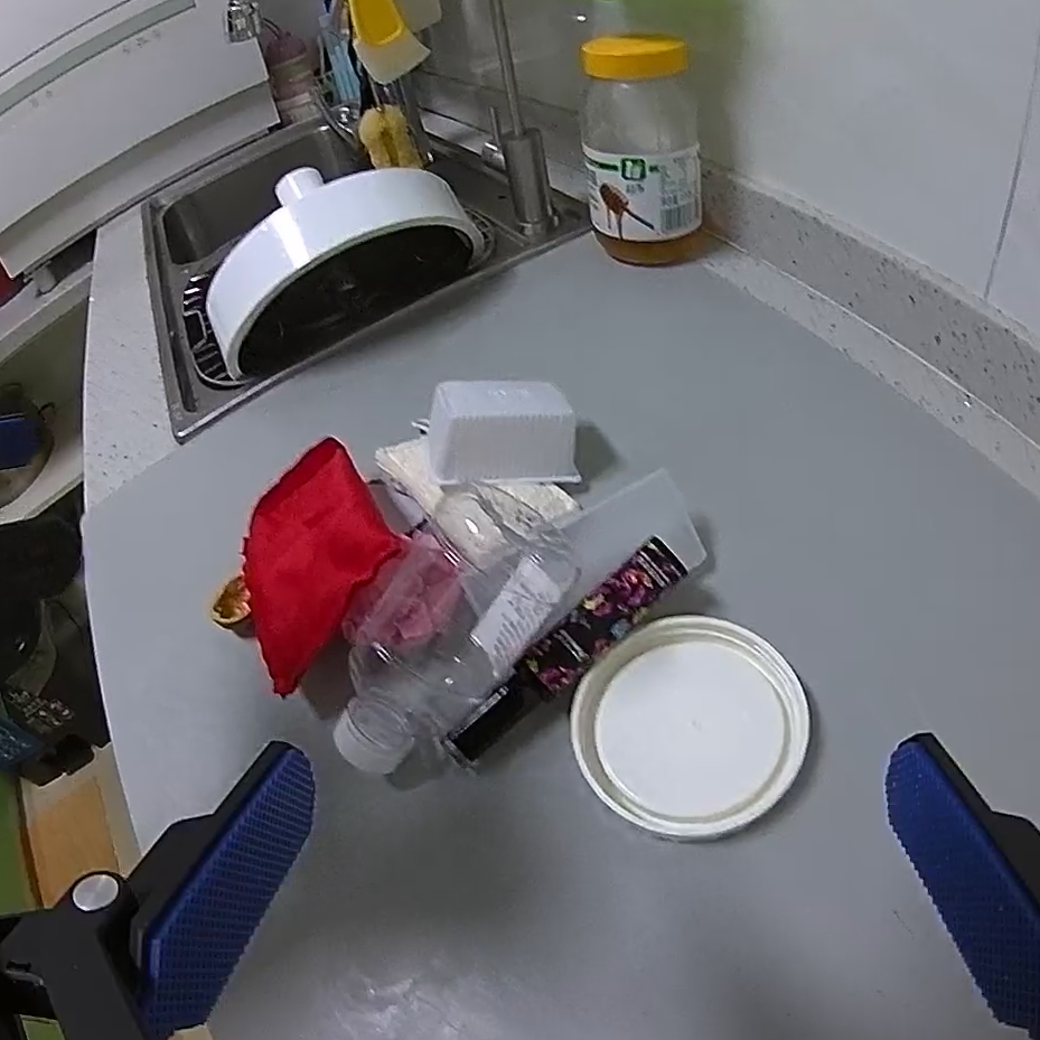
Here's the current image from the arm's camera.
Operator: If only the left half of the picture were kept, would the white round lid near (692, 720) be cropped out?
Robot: Yes
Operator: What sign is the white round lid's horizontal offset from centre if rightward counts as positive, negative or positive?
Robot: Positive
